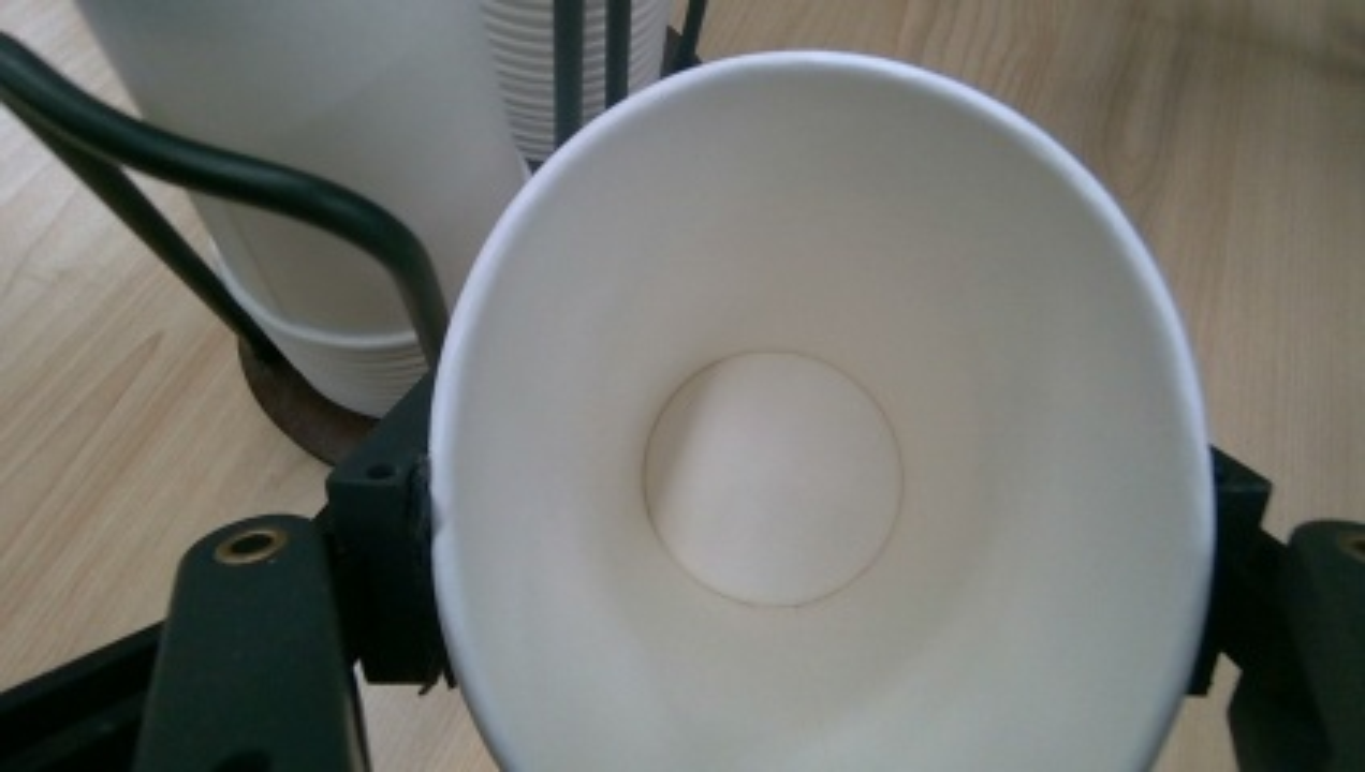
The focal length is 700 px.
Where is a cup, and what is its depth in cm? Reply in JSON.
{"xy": [806, 484], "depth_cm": 13.3}
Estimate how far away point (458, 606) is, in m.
0.07
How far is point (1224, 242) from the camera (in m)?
0.29
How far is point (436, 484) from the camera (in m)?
0.07
